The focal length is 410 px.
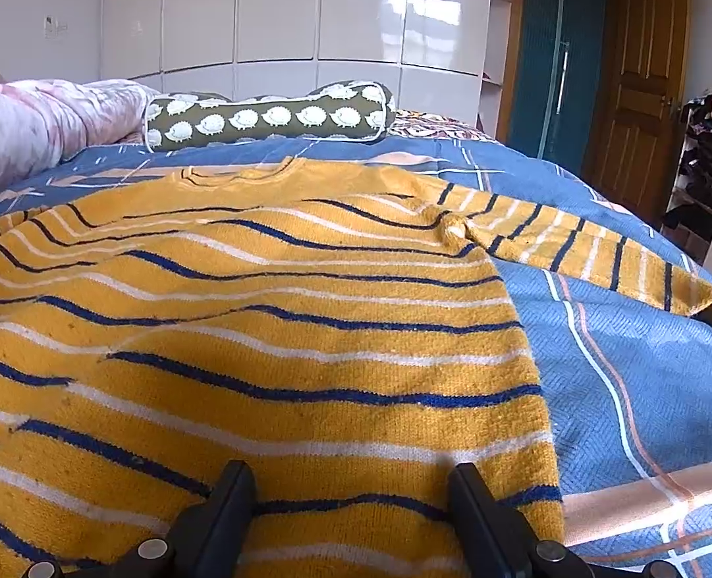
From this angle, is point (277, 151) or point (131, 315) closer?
point (131, 315)

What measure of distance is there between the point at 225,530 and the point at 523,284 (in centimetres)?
20.2

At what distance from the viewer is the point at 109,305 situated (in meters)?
0.170

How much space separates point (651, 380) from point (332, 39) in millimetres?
2133

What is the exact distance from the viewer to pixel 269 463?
10.6cm

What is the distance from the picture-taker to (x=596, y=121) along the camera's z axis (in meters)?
2.573

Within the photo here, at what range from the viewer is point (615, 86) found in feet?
7.341

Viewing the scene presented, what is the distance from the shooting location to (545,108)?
2.664 m

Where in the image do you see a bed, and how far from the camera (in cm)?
[688, 373], 15.5 cm

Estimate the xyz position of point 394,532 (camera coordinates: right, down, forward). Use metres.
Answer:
(0.010, 0.060, 0.087)

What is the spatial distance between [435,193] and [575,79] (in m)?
3.154

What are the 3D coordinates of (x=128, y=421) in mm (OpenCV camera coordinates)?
(-74, 40, 111)

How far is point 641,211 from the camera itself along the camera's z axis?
204.5cm

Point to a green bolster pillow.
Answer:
[267, 120]

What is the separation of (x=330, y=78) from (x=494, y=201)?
6.131 ft

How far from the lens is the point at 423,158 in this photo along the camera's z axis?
47.0 centimetres

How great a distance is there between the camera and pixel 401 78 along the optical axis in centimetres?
190.6

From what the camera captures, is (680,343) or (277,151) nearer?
(680,343)

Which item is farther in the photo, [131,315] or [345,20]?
[345,20]
